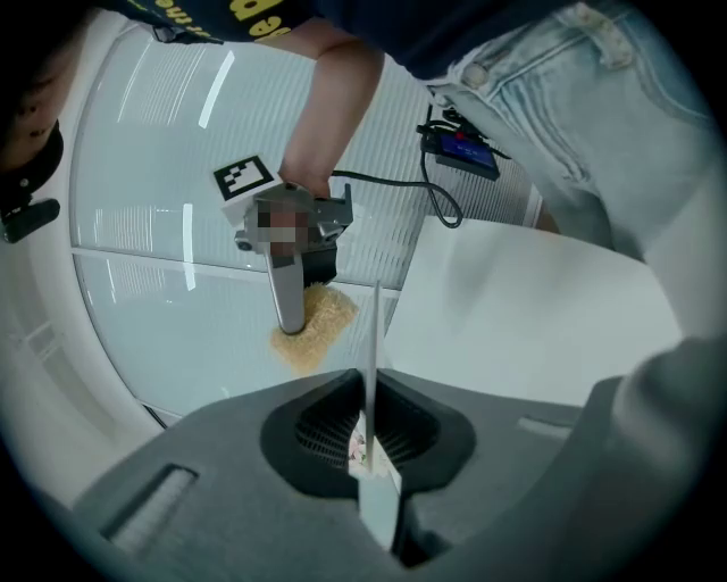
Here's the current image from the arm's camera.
Question: The spot at (424, 256) is how far from the camera, in m?
Answer: 0.491 meters

Question: the depth at the spot at (504, 284), in m?
Answer: 0.252 meters

Question: Taking depth into account, what's the distance between the spot at (450, 343) and the spot at (504, 284), in m?
Answer: 0.173 meters

Question: camera to the spot at (244, 339) distance pls
(Unit: m)
Answer: 0.557 meters

Question: What depth does the camera see the spot at (397, 360) at, in m?
Answer: 0.543 meters

Question: Compare the depth of the spot at (498, 197) and the spot at (450, 343). Which is farther?
Answer: The spot at (498, 197)

